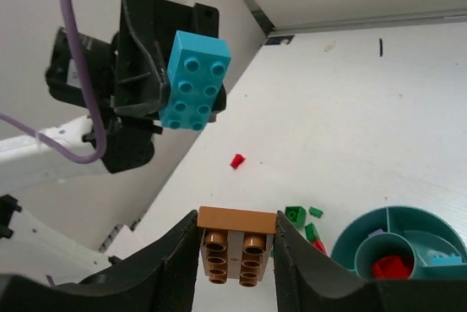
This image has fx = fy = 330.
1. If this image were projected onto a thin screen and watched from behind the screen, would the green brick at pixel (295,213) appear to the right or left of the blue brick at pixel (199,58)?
left
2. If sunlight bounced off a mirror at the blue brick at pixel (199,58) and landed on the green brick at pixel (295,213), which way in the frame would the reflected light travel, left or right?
right
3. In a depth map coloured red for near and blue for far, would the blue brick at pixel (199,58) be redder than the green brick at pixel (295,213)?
yes
